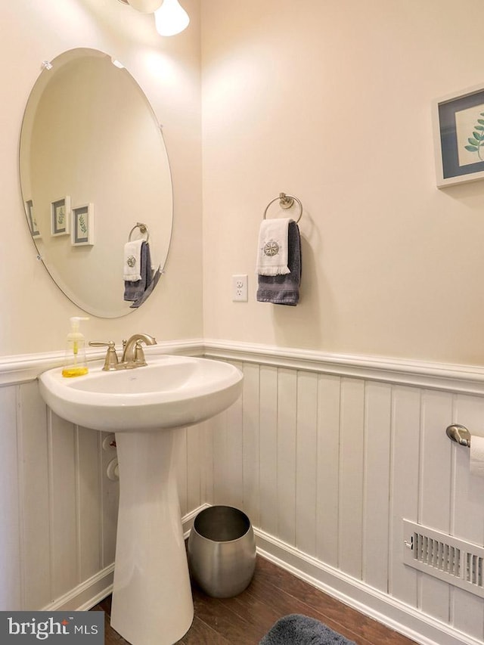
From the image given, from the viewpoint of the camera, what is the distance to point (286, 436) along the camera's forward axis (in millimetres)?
1340

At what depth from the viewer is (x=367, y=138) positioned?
43.9 inches

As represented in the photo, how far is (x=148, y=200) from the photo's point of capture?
1373 mm

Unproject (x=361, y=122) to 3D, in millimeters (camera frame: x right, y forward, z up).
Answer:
(391, 1128, 658)

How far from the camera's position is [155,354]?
1.38m

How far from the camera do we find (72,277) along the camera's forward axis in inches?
45.1

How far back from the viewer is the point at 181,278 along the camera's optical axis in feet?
4.99

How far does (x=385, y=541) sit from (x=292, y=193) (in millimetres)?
1242

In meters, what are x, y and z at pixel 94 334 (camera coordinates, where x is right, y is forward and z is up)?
(-0.52, 1.21, -0.04)

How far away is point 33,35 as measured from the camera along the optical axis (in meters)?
1.02

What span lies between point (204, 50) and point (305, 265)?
113cm

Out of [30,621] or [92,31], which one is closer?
[30,621]

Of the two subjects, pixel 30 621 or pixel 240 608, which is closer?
pixel 30 621

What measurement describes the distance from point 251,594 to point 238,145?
174 centimetres

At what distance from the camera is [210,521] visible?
4.63 feet

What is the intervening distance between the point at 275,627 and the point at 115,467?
727mm

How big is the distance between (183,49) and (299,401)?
156cm

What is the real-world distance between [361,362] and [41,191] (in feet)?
3.76

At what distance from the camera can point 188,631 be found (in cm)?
109

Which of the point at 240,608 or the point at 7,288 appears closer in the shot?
the point at 7,288

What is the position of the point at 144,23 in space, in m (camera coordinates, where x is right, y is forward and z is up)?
(-0.37, 1.32, 1.15)
